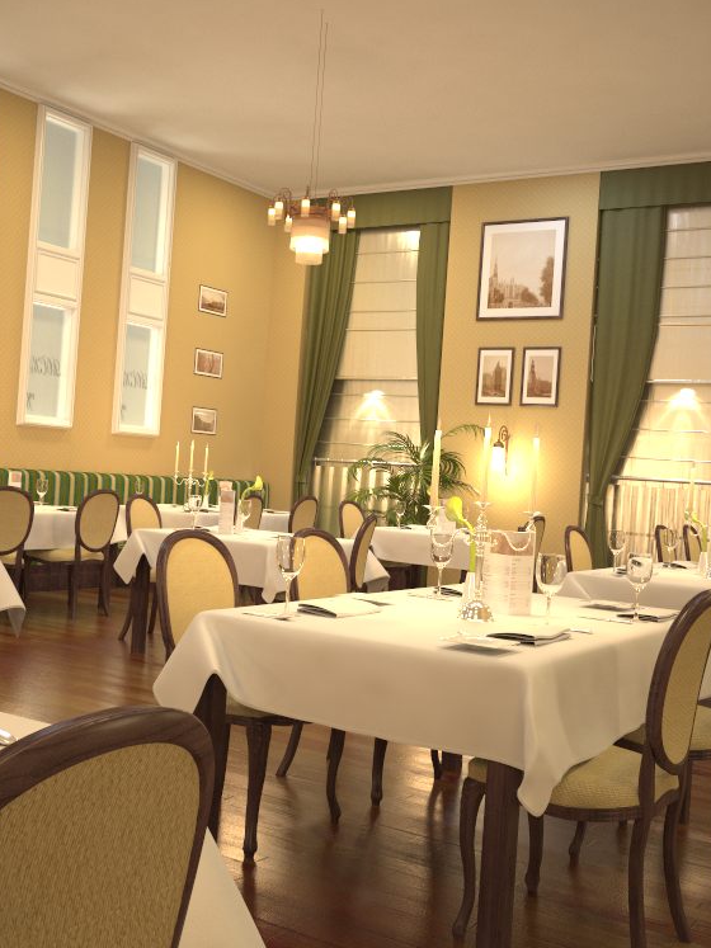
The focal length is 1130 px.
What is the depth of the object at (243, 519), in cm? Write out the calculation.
Endpoints: (246, 498), (242, 536)
Actual size ≈ 22.6 cm
Apparent size = sqrt((246 - 242)^2 + (536 - 498)^2) = 38 px
Distance = focal length * actual size / apparent size = 1130 * 22.6 / 38 = 672.1 cm
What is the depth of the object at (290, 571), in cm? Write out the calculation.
Endpoints: (289, 534), (289, 618)
Actual size ≈ 24.8 cm
Apparent size = 618 - 534 = 84 px
Distance = focal length * actual size / apparent size = 1130 * 24.8 / 84 = 333.6 cm
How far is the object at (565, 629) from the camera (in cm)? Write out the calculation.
Endpoints: (534, 630), (592, 632)
Actual size ≈ 17.6 cm
Apparent size = sqrt((592 - 534)^2 + (632 - 630)^2) = 58 px
Distance = focal length * actual size / apparent size = 1130 * 17.6 / 58 = 342.9 cm
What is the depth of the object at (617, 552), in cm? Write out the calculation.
Endpoints: (617, 529), (617, 575)
Actual size ≈ 23.4 cm
Apparent size = 575 - 529 = 46 px
Distance = focal length * actual size / apparent size = 1130 * 23.4 / 46 = 574.8 cm
